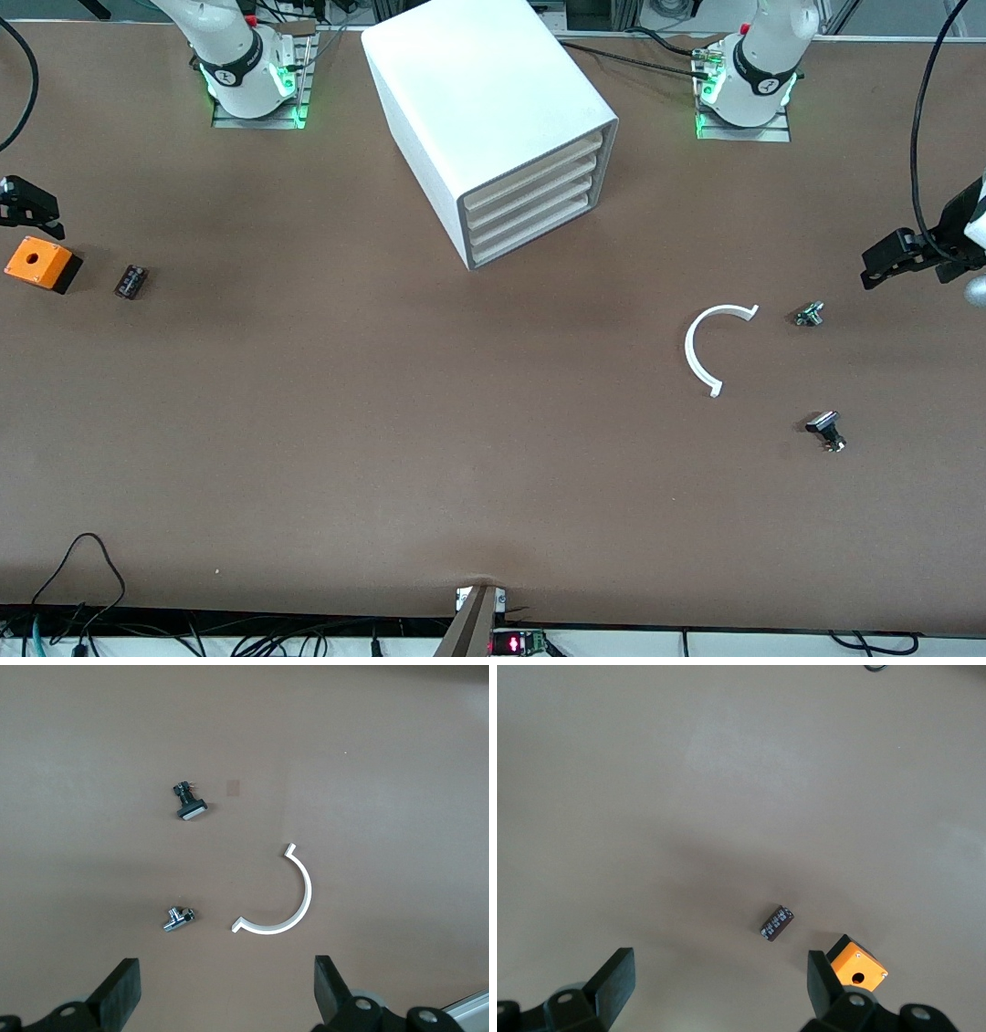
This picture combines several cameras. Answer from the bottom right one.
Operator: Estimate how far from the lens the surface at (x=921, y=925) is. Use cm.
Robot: approx. 54.4 cm
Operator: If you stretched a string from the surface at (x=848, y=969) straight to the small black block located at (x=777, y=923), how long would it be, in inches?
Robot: approx. 5.5 in
